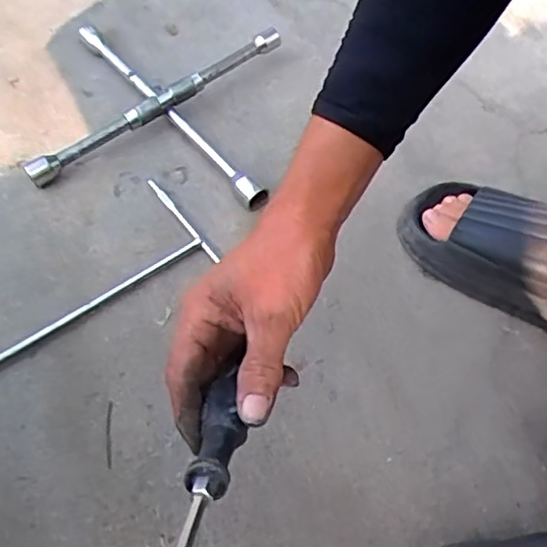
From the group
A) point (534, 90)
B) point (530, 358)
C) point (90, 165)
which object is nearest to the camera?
point (530, 358)

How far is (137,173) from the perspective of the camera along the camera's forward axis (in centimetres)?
64.8

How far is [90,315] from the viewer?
1.837ft

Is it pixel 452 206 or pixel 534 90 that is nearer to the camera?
pixel 452 206

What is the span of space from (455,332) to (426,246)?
0.300 ft

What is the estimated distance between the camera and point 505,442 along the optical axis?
0.528m

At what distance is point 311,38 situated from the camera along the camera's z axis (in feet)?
2.603

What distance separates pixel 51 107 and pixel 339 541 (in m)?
0.550

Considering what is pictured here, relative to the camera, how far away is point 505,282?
1.862ft

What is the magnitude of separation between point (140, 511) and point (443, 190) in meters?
0.443

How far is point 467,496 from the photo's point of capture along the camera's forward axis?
0.501 meters

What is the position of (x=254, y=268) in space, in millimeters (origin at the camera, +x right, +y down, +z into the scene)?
(-11, -3, 335)

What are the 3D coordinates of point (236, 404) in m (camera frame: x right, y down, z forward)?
(-0.020, 0.073, 0.325)

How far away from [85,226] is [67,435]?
213mm

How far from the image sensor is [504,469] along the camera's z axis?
0.515 meters

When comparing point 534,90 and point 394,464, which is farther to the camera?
point 534,90

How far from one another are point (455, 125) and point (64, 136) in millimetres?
460

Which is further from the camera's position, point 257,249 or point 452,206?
point 452,206

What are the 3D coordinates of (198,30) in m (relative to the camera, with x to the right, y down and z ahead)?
(-0.100, -0.326, 0.779)

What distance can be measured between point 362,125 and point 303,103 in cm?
41.3

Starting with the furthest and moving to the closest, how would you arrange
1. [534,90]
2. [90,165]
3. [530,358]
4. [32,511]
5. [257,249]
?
[534,90], [90,165], [530,358], [32,511], [257,249]

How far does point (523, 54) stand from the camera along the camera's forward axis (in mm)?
805

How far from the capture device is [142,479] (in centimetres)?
49.7
